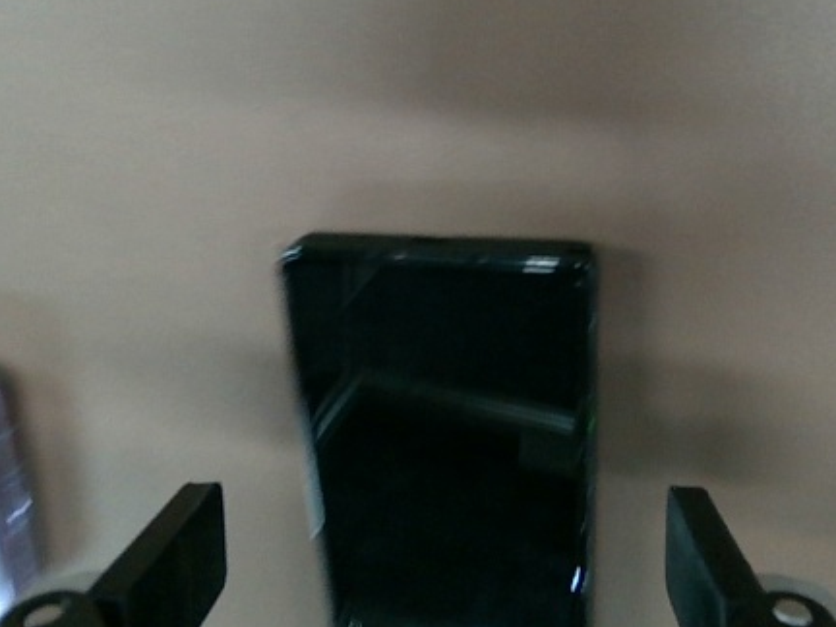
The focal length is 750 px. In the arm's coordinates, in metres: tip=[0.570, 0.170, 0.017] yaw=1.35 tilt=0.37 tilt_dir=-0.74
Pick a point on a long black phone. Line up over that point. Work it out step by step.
Long black phone: at (446, 442)
Spot straight below the gripper: (457, 469)
Offset right in the picture ≈ -0.003 m
Offset up in the picture ≈ 0.008 m
Picture right, in the arm's axes = (cos(yaw), sin(yaw)) = (cos(1.35), sin(1.35)) = (0.219, 0.976)
Picture up, in the arm's axes = (-sin(yaw), cos(yaw)) = (-0.976, 0.219)
Move = offset right × picture right + offset up × picture up = -0.003 × (0.219, 0.976) + 0.008 × (-0.976, 0.219) = (-0.008, -0.001) m
Goal = tip + move = (0.570, 0.170) + (-0.008, -0.001) = (0.562, 0.169) m
Distance to move = √((-0.008)² + (-0.001)²) = 0.008 m
Already lined up (within 0.02 m)? 0.008 < 0.02, so yes
